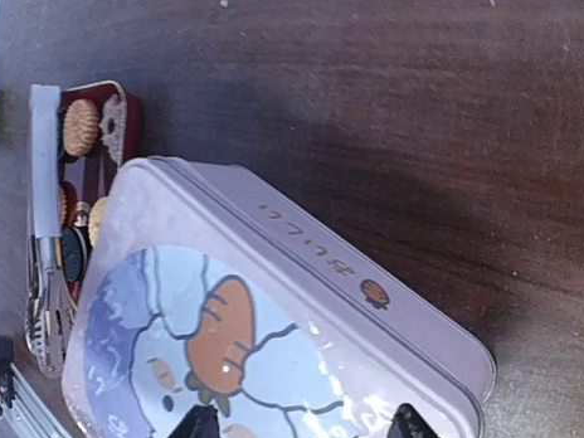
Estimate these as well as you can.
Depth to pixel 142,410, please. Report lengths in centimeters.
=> Roughly 18.1 centimeters
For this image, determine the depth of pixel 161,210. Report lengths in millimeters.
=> Roughly 164 millimeters
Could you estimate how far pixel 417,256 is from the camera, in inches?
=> Roughly 7.0 inches
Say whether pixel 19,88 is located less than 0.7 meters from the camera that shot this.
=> Yes
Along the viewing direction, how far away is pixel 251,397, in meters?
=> Roughly 0.144 meters
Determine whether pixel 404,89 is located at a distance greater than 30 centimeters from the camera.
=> No
